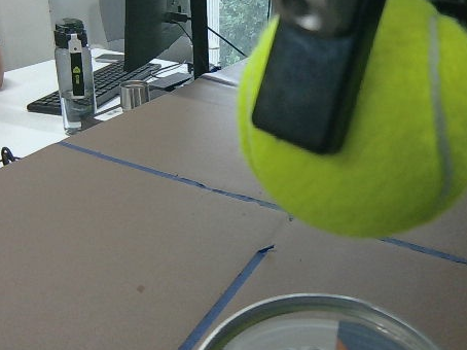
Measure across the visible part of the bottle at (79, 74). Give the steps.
Real size ≈ 6.4 cm
Opposite edges: (58, 77), (91, 73)
Apparent size = √((91 − 58)² + (77 − 73)²) = 33 px
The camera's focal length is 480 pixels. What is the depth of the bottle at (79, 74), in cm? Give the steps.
Distance from the camera = focal length × real size / apparent size = 480 × 6.4 / 33 = 93.1 cm
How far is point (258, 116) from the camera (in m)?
0.15
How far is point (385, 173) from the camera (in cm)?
15.1
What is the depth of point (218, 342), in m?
0.17
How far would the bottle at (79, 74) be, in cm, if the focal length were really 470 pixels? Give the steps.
Distance from the camera = focal length × real size / apparent size = 470 × 6.4 / 33 = 91.2 cm
